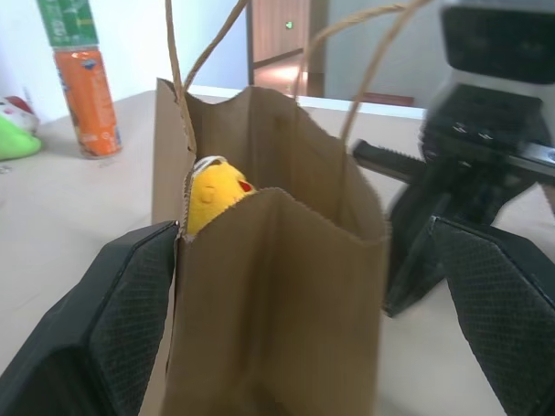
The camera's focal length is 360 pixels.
Q: Where along the depth axis is the spot at pixel (498, 37), counting from the camera?
A: 13.7 cm B: 7.1 cm
A: A
Q: How far is the spot at pixel (213, 256) from where the picture was taken?
A: 5.0 cm B: 9.9 cm
A: B
Q: In the actual world, the spot at pixel (538, 387) is how far from the spot at pixel (525, 348)?
A: 0.6 cm
Q: Identify the one closer to the camera: the spot at pixel (9, 161) or the spot at pixel (530, 176).
A: the spot at pixel (530, 176) B: the spot at pixel (9, 161)
A: A
